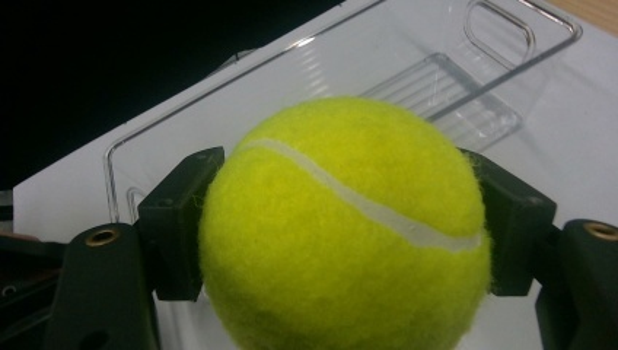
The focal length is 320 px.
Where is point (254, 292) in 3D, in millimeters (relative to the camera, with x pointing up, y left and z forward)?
(-23, 11, 62)

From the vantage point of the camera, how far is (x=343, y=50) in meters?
0.29

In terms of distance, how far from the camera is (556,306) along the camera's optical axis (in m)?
0.07

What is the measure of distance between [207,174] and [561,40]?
0.681ft

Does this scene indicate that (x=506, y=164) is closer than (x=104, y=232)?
No

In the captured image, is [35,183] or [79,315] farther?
[35,183]

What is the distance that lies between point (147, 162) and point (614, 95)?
0.32 metres

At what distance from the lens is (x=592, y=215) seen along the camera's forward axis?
0.18 metres

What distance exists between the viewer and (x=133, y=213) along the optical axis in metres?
0.18

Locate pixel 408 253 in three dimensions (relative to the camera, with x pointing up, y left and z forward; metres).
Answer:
(-0.015, -0.019, 0.060)

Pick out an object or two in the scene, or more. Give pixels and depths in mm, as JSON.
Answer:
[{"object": "fuzzy yellow tennis ball", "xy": [341, 226], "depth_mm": 60}]

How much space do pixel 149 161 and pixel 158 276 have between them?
0.17 m

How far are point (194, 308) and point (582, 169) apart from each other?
26.3 centimetres

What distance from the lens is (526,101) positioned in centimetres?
20.2

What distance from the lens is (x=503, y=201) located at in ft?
0.25

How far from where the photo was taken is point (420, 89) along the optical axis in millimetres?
252

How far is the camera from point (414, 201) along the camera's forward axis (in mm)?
62

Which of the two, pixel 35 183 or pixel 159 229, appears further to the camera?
pixel 35 183
